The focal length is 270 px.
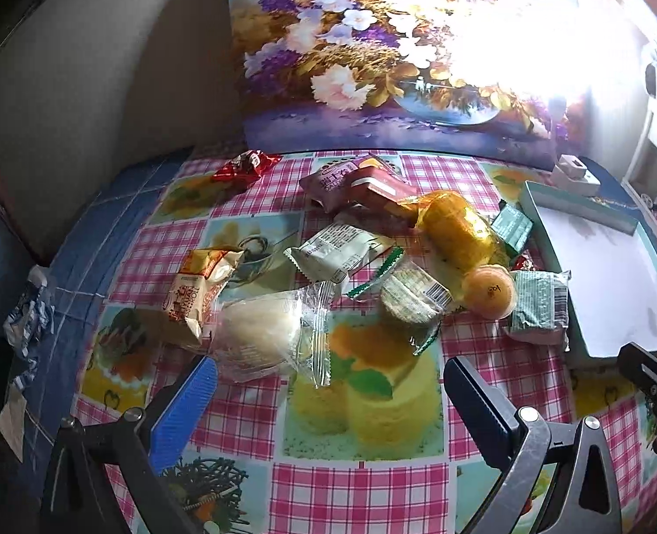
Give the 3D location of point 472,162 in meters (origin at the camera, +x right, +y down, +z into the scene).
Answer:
(0.219, -0.163, 0.346)

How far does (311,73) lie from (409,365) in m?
0.383

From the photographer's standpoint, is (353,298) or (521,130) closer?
(353,298)

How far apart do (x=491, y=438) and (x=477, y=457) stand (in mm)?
122

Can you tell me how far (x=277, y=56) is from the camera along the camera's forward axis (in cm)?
29.6

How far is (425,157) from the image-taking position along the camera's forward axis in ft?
1.165

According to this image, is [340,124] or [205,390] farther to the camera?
[340,124]

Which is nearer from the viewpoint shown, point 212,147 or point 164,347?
point 164,347

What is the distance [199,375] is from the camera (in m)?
0.090

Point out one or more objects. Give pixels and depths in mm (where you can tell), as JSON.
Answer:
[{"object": "orange jelly cup", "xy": [490, 291], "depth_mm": 186}, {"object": "red candy", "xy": [247, 166], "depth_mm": 312}, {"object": "snacks", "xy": [339, 249], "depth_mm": 235}, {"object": "clear-wrapped bun", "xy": [260, 334]}, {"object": "round biscuit pack", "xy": [411, 297], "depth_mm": 197}, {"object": "tan packet", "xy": [194, 286], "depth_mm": 202}]

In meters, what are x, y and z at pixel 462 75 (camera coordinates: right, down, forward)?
(0.193, -0.283, 0.281)

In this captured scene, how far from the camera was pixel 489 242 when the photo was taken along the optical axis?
20.3cm

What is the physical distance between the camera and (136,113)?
41.5 cm

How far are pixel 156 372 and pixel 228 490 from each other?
124 mm

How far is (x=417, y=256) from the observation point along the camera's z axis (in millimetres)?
246

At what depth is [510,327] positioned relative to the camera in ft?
0.568

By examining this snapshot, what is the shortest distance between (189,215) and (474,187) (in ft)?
1.258

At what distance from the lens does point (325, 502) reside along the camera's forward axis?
0.419 ft
